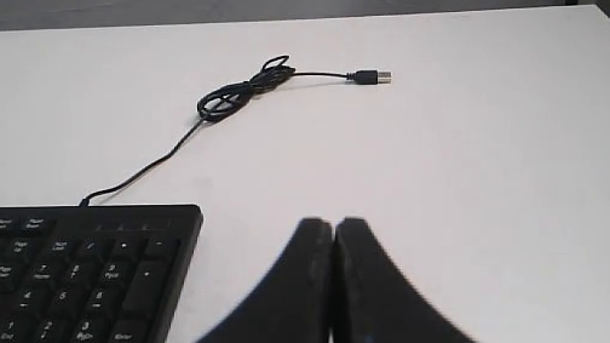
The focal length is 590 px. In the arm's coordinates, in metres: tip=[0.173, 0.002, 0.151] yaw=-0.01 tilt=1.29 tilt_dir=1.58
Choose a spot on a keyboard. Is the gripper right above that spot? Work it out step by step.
Keyboard: pixel (55, 283)
Spot straight below the gripper: below the picture
Gap right in the picture ≈ -0.154 m
Gap up in the picture ≈ 0.137 m
Picture right, in the arm's axes = (cos(yaw), sin(yaw)) = (cos(-0.01), sin(-0.01)) = (1.000, -0.010)
Picture up, in the arm's axes = (-sin(yaw), cos(yaw)) = (0.010, 1.000)
Move = gap right × picture right + gap up × picture up = -0.154 × (1.000, -0.010) + 0.137 × (0.010, 1.000) = (-0.153, 0.139) m
New position = tip + move = (0.173, 0.002) + (-0.153, 0.139) = (0.020, 0.141) m
Distance to move = √((-0.153)² + 0.139²) = 0.207 m
Lined up (within 0.02 m)? 0.207 ≥ 0.02, so no
